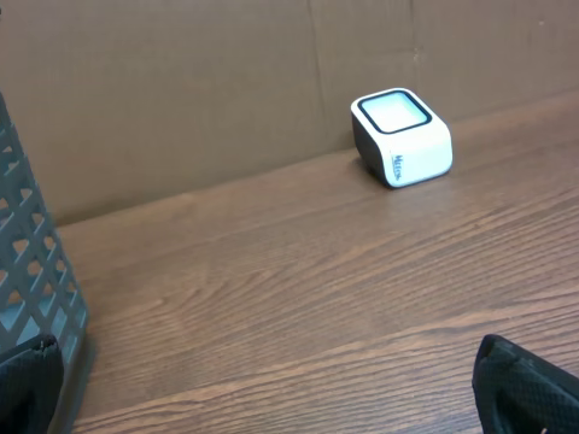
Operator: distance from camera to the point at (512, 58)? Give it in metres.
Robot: 0.629 m
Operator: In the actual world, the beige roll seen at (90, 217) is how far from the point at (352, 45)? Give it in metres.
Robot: Beige roll not found
